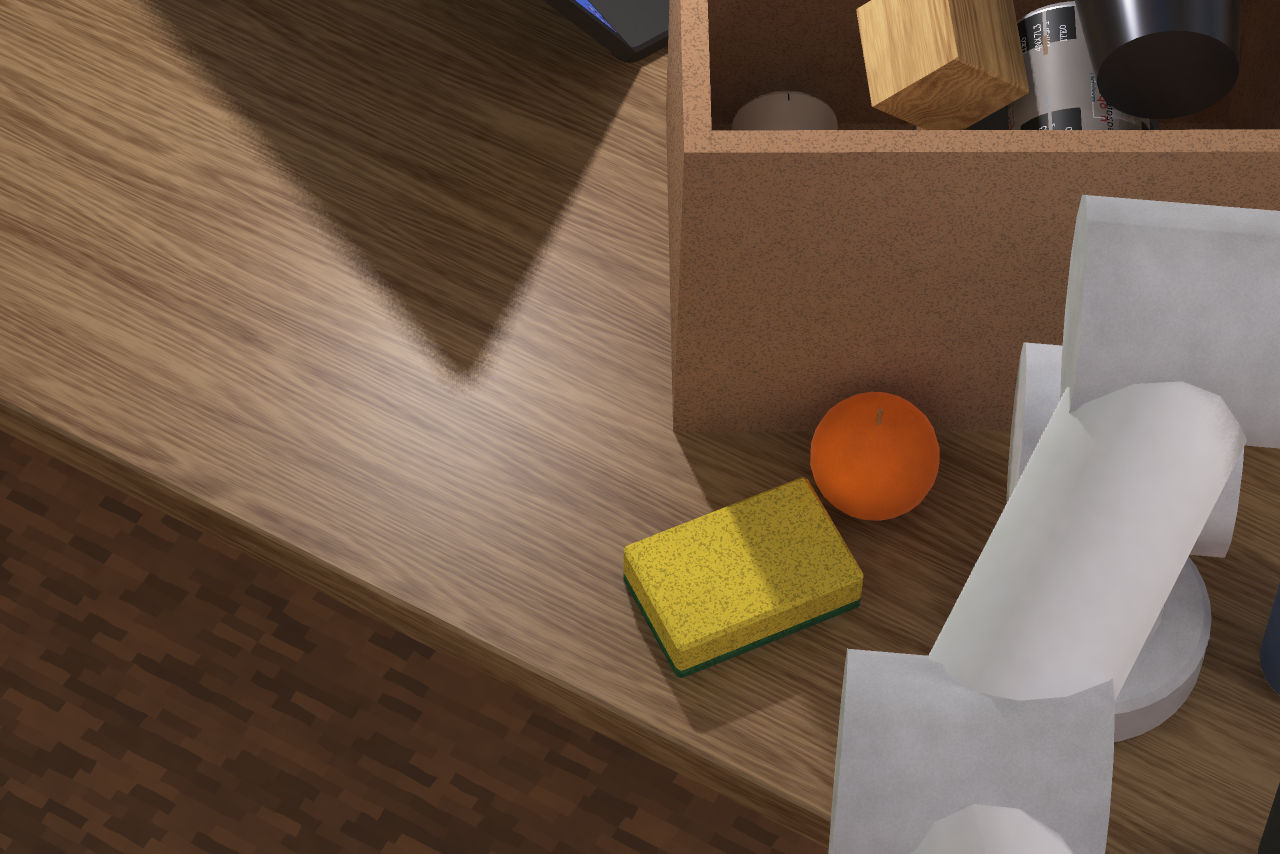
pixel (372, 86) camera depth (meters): 1.96
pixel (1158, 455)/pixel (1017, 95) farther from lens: pixel (1017, 95)
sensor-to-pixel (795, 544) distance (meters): 1.78
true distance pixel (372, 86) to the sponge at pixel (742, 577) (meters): 0.36
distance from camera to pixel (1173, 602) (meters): 1.76
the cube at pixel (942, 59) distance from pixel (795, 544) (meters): 0.24
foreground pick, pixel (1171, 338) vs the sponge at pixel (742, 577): pixel (1171, 338)
